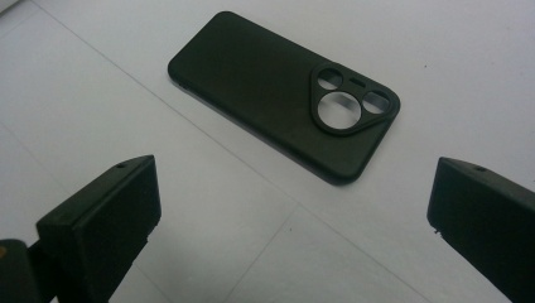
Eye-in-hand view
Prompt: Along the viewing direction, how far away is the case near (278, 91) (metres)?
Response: Roughly 0.197 m from the viewpoint.

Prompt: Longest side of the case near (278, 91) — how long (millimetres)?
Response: I'd guess 163 mm.

